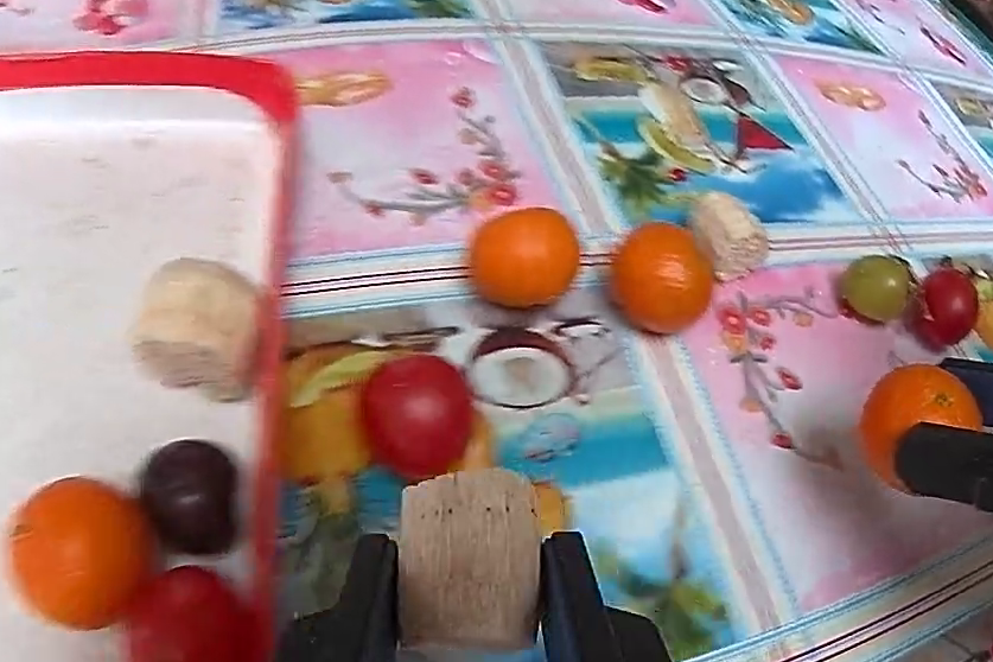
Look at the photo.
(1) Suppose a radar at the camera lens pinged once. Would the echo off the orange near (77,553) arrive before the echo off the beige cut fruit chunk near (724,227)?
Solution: yes
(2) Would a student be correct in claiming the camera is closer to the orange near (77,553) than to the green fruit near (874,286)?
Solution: yes
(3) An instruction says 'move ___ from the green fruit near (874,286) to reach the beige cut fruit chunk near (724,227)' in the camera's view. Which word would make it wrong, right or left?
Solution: right
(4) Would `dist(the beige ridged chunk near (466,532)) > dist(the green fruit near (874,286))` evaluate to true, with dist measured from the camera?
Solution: no
